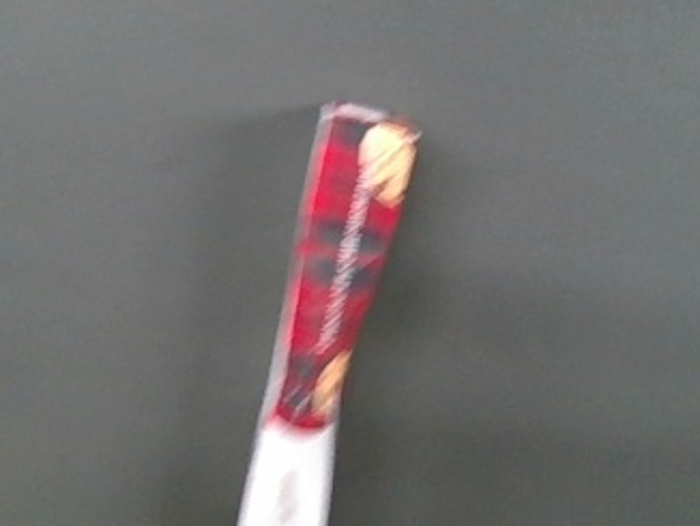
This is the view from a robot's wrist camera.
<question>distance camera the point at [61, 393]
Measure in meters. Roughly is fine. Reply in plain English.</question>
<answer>In camera coordinates, the point at [61, 393] has a depth of 0.45 m.</answer>
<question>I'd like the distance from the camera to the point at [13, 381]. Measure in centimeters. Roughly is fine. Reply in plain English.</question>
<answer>Relative to the camera, the point at [13, 381] sits at a depth of 45 cm.</answer>
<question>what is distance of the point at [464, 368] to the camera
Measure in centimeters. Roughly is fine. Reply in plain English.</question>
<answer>From where the picture was taken, the point at [464, 368] is about 48 cm away.</answer>
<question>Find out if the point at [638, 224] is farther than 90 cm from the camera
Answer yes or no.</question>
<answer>no</answer>
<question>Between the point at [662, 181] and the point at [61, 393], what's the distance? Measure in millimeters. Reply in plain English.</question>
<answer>The point at [662, 181] and the point at [61, 393] are 354 mm apart.</answer>
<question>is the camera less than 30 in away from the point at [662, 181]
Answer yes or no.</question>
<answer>yes</answer>
